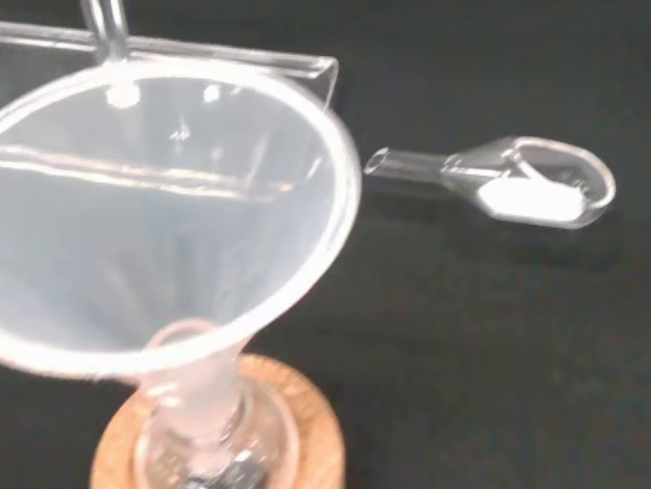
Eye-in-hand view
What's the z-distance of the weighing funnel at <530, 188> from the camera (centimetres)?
37.4
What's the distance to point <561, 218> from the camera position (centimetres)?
37.4
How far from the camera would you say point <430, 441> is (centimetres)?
31.4
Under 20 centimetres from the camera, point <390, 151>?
no
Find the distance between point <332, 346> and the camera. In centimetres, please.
34.0
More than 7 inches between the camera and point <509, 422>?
yes
